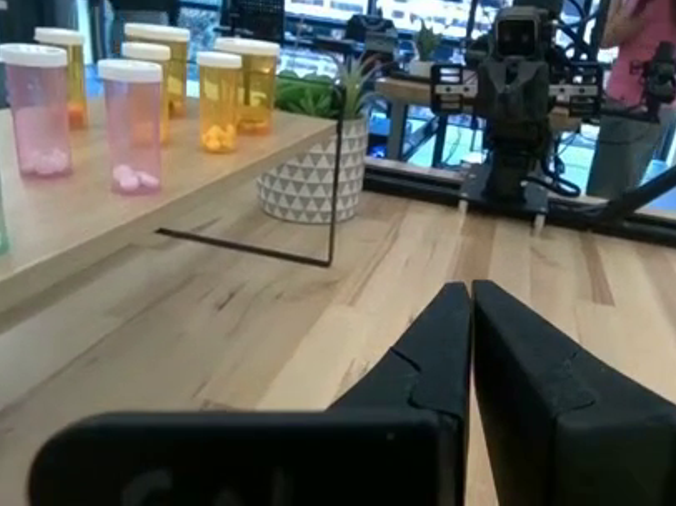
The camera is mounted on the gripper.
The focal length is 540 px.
Along whichever side is longest, how long is the pink bottle at (130, 75) in centimeters? Just the number.
=> 6.2
Camera-to-potted plant at (322, 97) range in centimeters? Just the number.
=> 62.3
Depth reading at the pink bottle at (130, 75) in centimeters? Just the number.
=> 23.8
